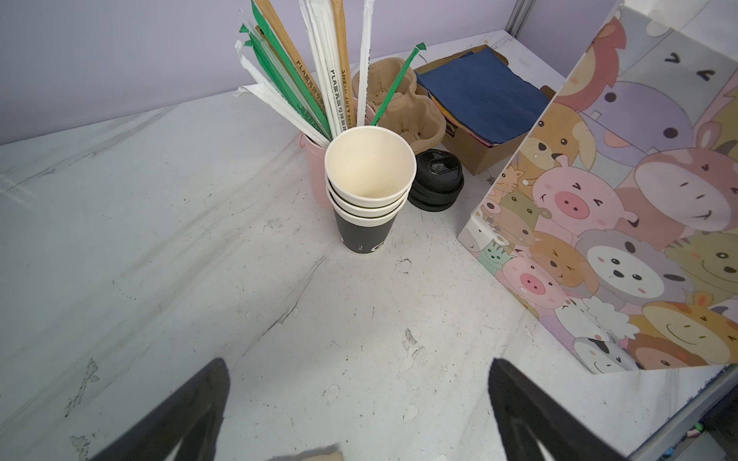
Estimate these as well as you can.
Input: How distant is the cartoon-print paper gift bag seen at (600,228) from the gripper fingertips, in cm? Reply in plain English.
Output: Straight-line range from the fingertips to the cartoon-print paper gift bag: 22.9 centimeters.
